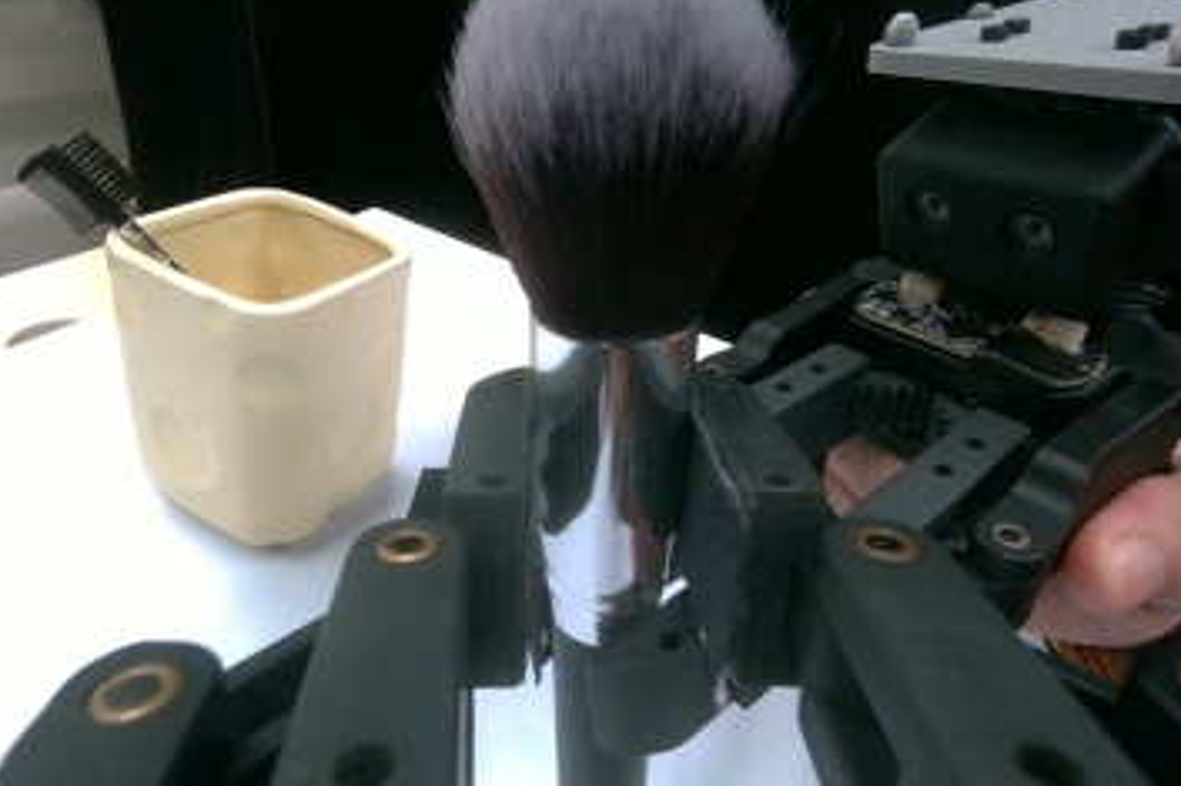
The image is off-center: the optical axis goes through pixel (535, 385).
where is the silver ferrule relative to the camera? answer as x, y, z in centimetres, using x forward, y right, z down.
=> (8.3, 0.8, 0.1)
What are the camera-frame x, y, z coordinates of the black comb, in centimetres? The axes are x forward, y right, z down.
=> (22.1, -14.1, -6.5)
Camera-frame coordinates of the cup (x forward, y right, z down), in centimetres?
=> (22.0, -8.3, -1.5)
